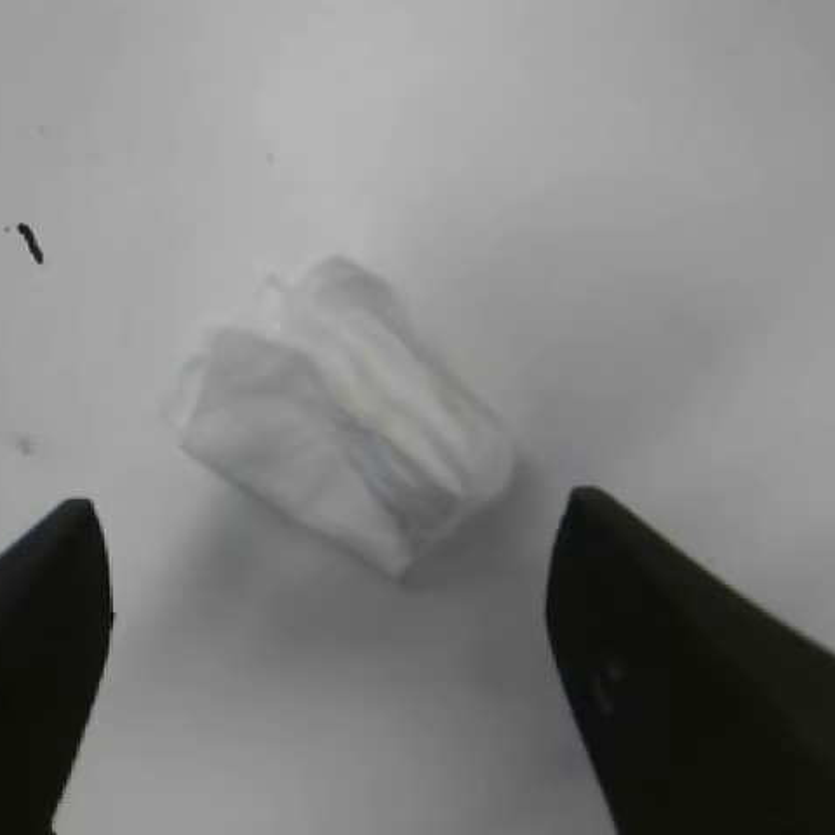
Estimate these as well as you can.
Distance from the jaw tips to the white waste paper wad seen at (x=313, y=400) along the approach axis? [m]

0.058 m

